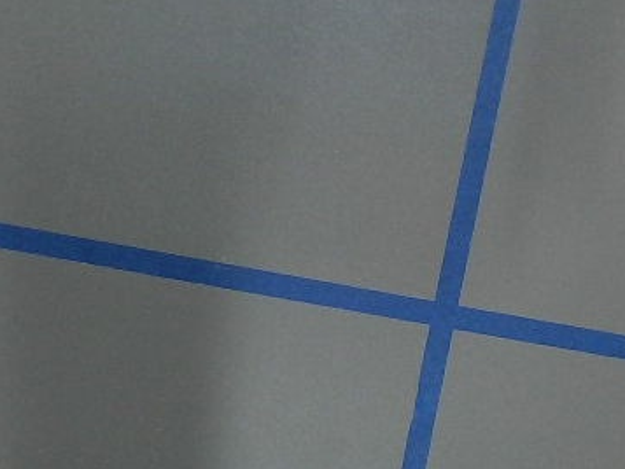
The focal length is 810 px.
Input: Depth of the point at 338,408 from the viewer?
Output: 13.0 in
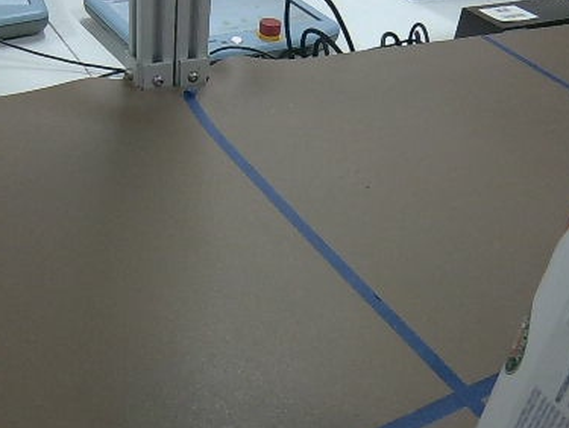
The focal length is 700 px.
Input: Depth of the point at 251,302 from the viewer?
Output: 16.2 in
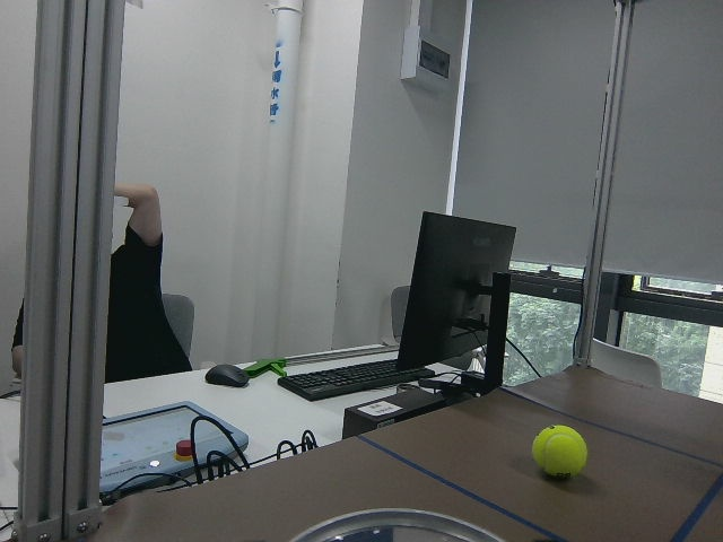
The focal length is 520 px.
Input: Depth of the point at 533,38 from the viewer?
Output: 105.9 in
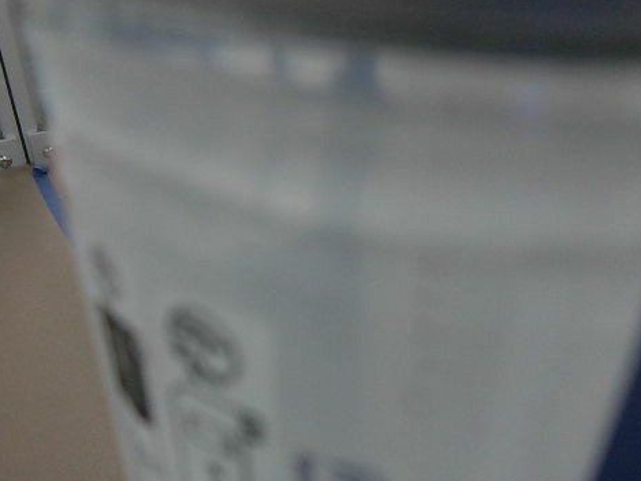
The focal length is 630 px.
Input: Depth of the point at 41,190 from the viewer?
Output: 17.9 in
